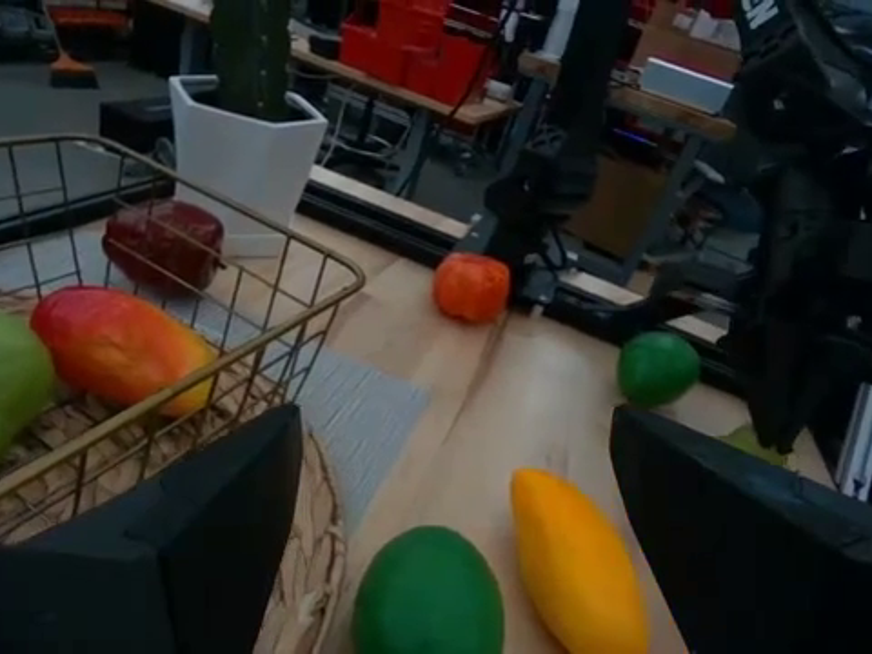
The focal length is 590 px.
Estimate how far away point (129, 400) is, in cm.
32.8
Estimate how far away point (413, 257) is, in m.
0.690
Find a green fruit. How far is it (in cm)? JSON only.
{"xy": [429, 602], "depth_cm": 25.1}
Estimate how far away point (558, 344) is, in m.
0.620
